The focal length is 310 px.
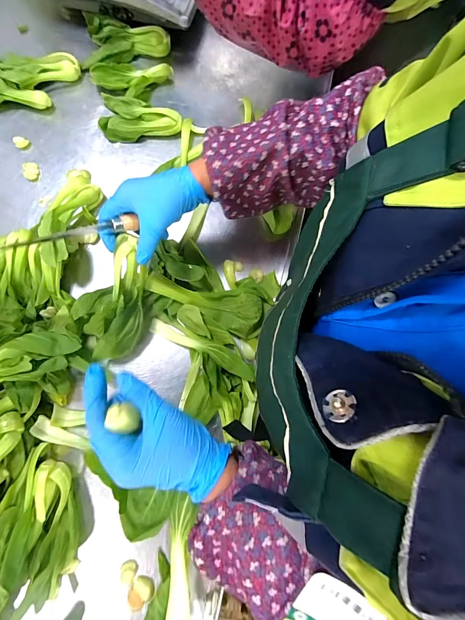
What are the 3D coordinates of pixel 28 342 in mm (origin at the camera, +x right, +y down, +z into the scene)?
(-265, 40, 393)

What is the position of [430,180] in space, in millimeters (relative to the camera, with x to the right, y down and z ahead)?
(109, -72, 168)

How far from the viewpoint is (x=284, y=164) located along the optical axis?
0.330 meters

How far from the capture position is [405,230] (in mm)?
172

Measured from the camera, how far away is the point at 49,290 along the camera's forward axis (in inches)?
17.29

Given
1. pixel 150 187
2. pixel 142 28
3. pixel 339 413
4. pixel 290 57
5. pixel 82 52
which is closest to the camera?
pixel 339 413

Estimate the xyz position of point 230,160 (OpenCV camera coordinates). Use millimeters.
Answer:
(-2, -165, 326)

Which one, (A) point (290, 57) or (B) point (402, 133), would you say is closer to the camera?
(B) point (402, 133)

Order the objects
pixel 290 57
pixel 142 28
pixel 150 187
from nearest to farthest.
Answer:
pixel 150 187
pixel 290 57
pixel 142 28

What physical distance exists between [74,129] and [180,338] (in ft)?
1.426

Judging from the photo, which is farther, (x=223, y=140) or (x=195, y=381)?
(x=195, y=381)

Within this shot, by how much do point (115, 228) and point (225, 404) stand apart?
268 millimetres

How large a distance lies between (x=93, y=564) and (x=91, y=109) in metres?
0.714

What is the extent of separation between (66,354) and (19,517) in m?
0.198

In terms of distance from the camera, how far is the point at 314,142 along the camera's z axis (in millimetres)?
331

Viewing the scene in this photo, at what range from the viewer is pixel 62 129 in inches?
20.75

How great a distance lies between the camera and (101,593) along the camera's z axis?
0.415m

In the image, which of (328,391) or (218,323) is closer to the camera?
(328,391)

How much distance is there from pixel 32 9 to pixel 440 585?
3.055ft

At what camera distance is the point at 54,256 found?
41.6cm

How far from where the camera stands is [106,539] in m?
0.419

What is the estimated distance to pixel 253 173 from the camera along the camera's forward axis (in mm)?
341
